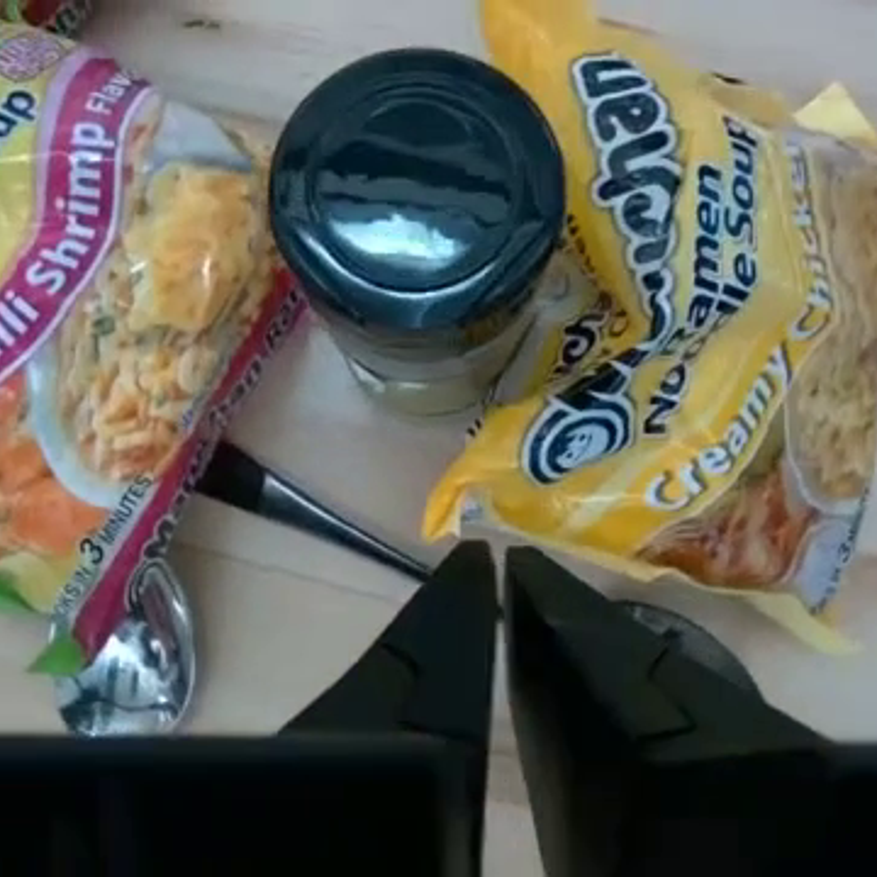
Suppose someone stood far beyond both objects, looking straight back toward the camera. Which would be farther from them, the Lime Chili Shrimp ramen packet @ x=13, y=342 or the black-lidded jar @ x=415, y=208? the black-lidded jar
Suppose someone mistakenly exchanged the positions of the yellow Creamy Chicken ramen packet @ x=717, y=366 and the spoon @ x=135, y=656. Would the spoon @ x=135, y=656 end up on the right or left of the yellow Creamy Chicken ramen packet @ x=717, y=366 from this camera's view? right
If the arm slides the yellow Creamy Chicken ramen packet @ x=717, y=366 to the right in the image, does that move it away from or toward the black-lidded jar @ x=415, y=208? away from
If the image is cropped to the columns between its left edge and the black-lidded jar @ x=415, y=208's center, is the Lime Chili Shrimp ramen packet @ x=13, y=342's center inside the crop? yes
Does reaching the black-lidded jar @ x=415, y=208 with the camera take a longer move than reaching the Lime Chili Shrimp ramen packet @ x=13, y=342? no
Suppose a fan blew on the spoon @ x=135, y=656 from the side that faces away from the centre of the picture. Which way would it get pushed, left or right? right
